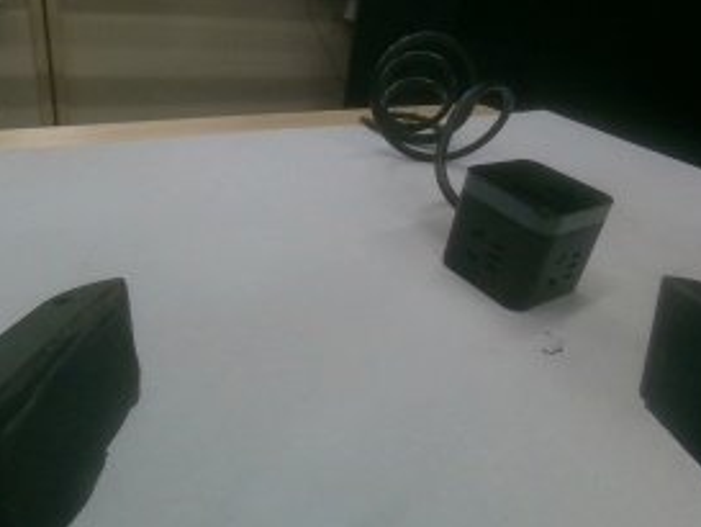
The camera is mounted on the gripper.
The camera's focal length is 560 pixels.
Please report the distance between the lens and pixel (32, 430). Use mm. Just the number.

60

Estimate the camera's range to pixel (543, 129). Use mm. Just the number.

612

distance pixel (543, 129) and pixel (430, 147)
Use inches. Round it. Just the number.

7

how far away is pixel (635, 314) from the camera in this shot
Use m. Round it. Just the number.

0.31

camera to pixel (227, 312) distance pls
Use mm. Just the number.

246

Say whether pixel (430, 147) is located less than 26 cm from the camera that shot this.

No.

